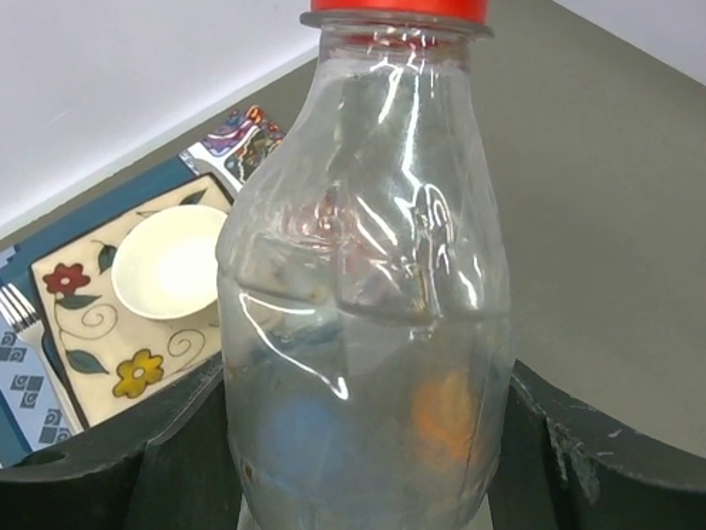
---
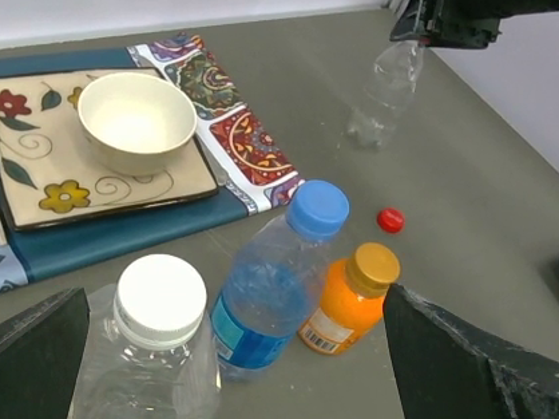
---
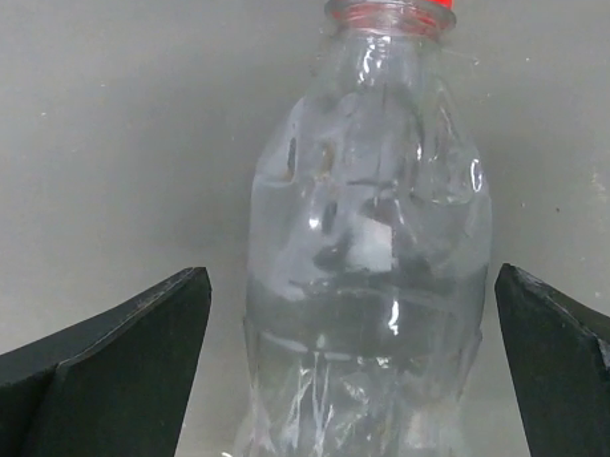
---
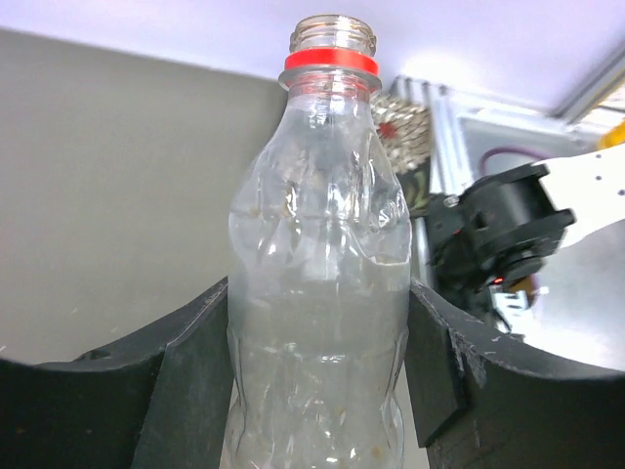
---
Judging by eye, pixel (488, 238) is 318 mm from the camera.
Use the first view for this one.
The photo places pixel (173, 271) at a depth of 501 mm.
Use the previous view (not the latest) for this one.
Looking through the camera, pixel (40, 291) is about 193 mm away.
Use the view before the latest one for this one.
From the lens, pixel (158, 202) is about 172 mm away.
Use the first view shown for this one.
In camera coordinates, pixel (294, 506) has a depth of 94 mm.
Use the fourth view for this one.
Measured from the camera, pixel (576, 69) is 567 mm away.
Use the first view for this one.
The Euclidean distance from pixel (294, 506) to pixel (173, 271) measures 436 mm.
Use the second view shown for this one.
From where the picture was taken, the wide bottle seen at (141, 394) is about 240 mm away.
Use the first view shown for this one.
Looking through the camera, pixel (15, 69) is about 552 mm away.
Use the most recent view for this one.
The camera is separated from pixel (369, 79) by 115 mm.
